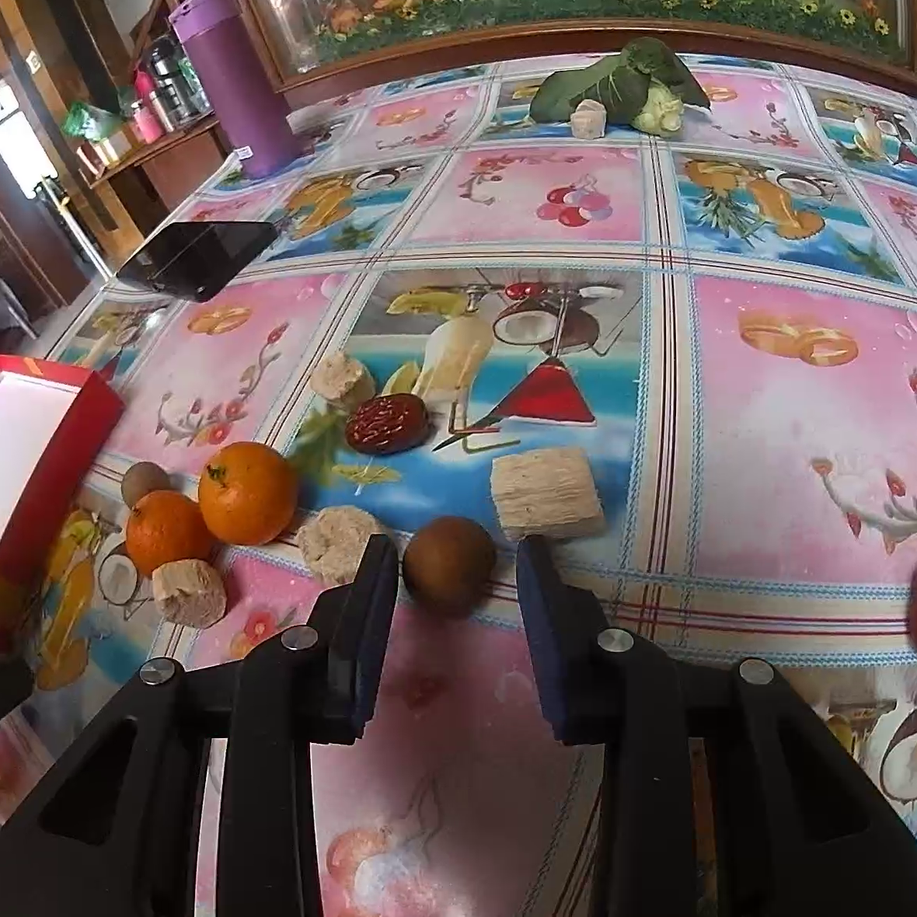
### Point to the leafy vegetable.
(619, 90)

### Find a brown round fruit and give the pixel.
(448, 564)

### Is a red date in the frame? Write 1 for yes and 0 for no.
1

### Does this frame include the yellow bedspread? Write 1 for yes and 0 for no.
0

